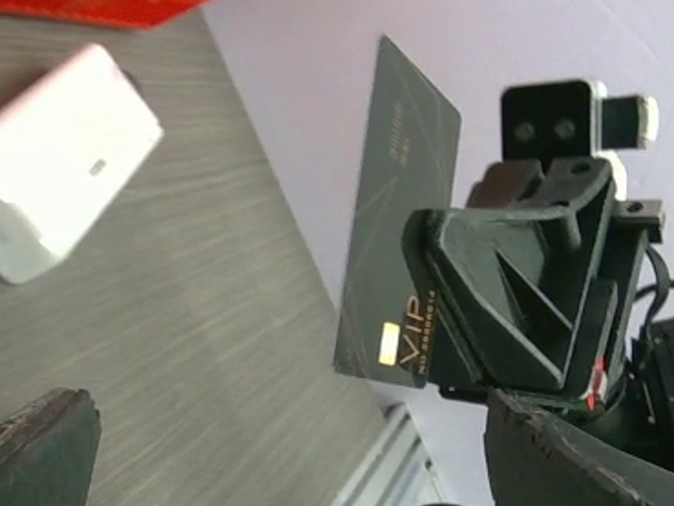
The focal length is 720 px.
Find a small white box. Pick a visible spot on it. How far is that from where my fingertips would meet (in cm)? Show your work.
Where the fingertips would meet: at (288, 411), depth ~ 14.9 cm
Small white box: at (46, 159), depth ~ 38.0 cm
Forward = object depth - fingertip depth = 38.0 - 14.9 = 23.1 cm
Right of the fingertips ~ -13.4 cm
Down from the fingertips ~ -10.5 cm
Straight-line distance = sqrt(forward**2 + right**2 + down**2) = sqrt(23.1**2 + (-13.4)**2 + (-10.5)**2) = 28.7 cm
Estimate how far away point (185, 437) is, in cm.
47.1
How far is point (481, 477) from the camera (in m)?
0.792
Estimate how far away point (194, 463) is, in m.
0.470
